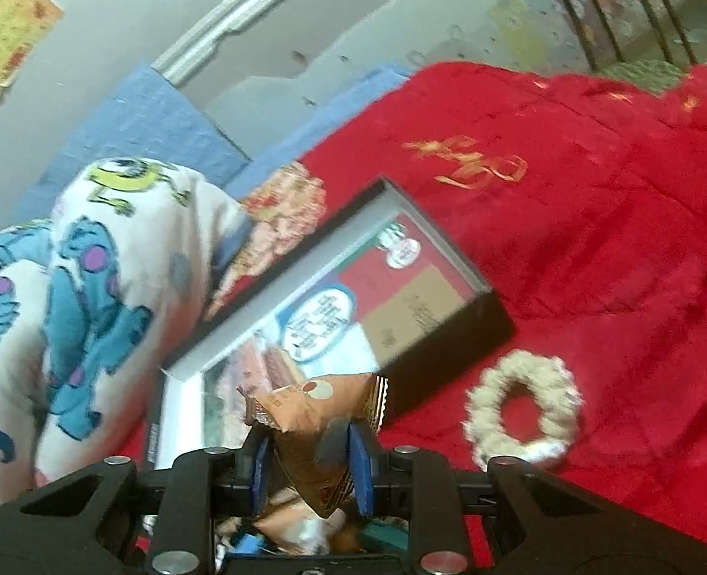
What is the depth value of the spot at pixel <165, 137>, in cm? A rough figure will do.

110 centimeters

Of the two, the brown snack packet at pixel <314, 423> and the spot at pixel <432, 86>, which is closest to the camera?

the brown snack packet at pixel <314, 423>

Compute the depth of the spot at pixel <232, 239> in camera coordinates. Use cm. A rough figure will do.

65 centimeters

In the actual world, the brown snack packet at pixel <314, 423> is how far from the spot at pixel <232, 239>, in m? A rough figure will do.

0.56 meters

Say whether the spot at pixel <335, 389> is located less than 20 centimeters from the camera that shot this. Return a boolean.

true

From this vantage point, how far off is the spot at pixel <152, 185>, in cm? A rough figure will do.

58 centimeters

